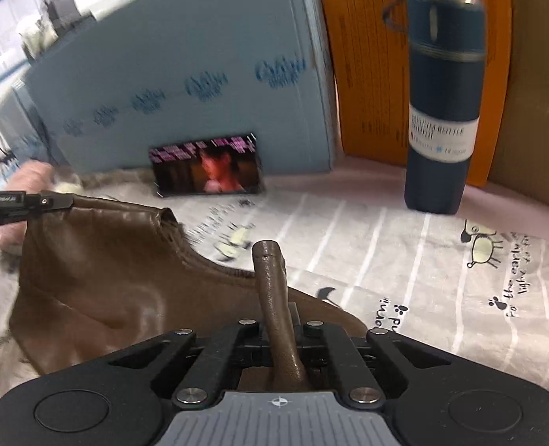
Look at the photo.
Checking: how far is the surface at x=410, y=162 from the surface at x=263, y=201? Answer in cm. -> approx. 17.9 centimetres
The surface at x=466, y=27 is how far from the surface at x=353, y=134? Answer in cm. -> approx. 22.9 centimetres
From this vantage point, how far off is the surface at x=466, y=27? Answer in cm. -> approx. 15.0 centimetres
Is the surface at x=90, y=98 farther from the camera than the surface at x=410, y=162? -> yes
